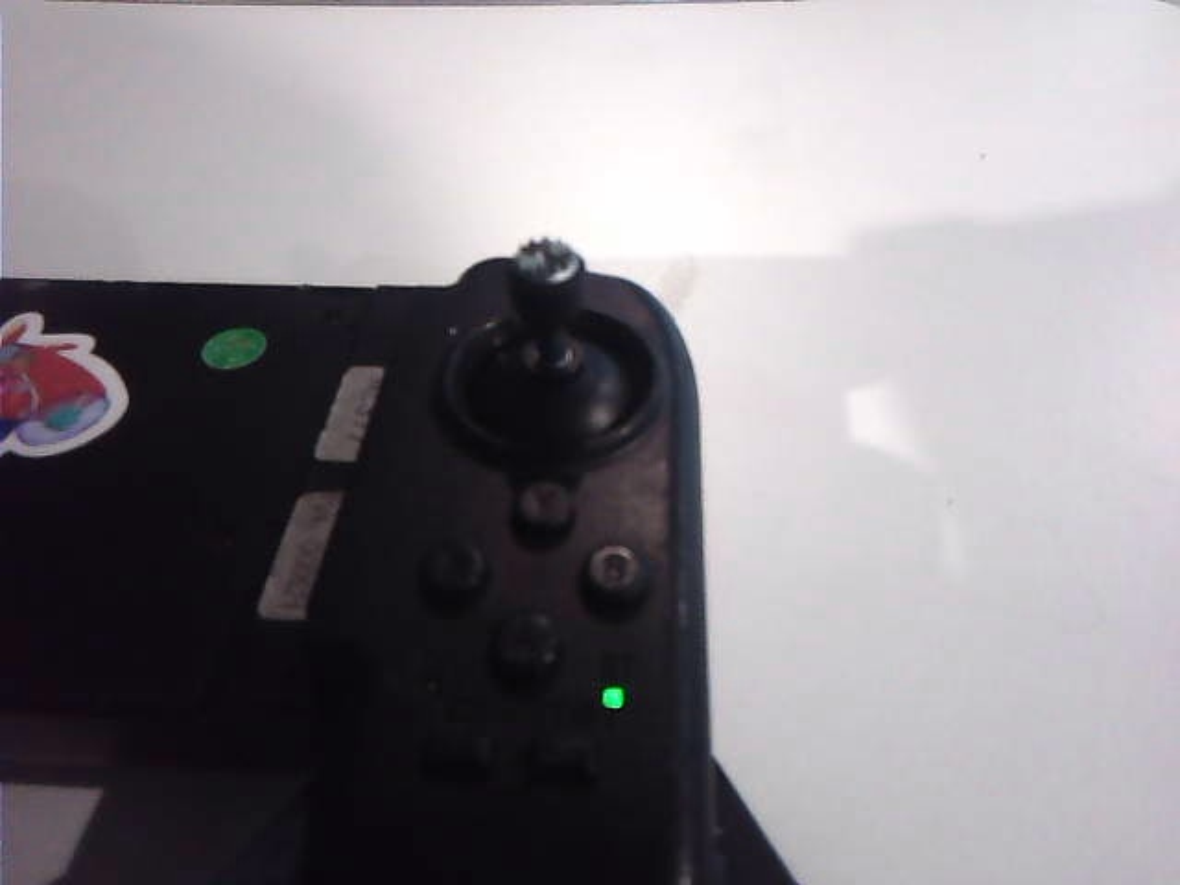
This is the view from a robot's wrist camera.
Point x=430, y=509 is 45 millimeters above the table.
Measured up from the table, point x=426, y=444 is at 44 millimeters.
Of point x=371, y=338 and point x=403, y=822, point x=371, y=338 is lower.
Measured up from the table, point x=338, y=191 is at 0 millimeters.
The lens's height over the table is 133 millimeters.
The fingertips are 33 millimeters off the table.
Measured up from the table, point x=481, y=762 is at 48 millimeters.
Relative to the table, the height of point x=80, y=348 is 28 millimeters.
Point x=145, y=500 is 31 millimeters above the table.
